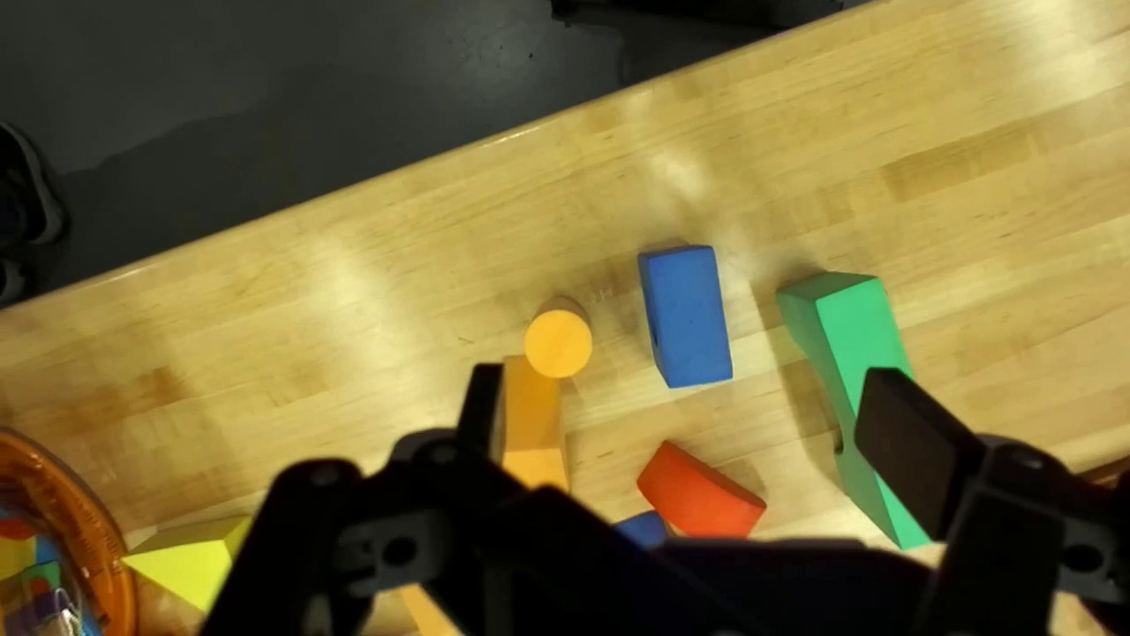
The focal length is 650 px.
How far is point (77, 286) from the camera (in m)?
0.448
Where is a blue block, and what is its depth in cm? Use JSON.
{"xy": [676, 270], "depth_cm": 34.9}
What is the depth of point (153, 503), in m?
0.459
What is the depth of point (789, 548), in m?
0.094
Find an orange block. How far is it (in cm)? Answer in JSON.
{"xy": [700, 500], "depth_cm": 39.9}
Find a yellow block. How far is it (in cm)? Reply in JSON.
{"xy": [559, 334], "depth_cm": 35.6}
